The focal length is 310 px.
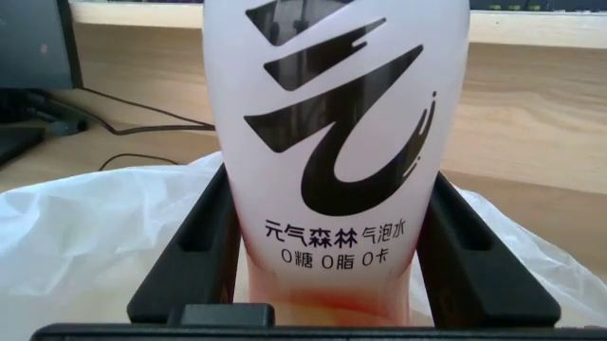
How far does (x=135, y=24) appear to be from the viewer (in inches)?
11.51

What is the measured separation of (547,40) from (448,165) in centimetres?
20.0

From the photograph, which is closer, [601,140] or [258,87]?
[258,87]

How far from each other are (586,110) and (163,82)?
0.51 m

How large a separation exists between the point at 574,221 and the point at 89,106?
0.66 m

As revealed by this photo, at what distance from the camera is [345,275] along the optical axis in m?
0.08

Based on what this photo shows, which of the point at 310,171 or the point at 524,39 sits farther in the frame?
the point at 524,39

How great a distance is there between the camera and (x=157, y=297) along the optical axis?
6.7cm

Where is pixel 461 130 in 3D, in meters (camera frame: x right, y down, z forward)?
(0.188, -0.048, 0.364)

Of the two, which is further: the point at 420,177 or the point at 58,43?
the point at 58,43

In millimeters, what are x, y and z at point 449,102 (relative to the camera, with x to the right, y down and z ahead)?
(33, -15, 70)

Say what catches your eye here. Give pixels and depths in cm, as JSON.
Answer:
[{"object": "bag", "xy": [85, 247], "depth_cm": 10.2}, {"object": "bottle", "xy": [331, 162], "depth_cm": 6.7}]

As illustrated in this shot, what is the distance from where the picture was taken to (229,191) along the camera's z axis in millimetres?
101

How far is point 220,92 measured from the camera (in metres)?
0.07

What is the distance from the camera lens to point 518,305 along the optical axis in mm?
64

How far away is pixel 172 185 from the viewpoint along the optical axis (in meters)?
0.12

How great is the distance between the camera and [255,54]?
0.06 m

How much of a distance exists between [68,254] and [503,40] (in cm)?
27.4
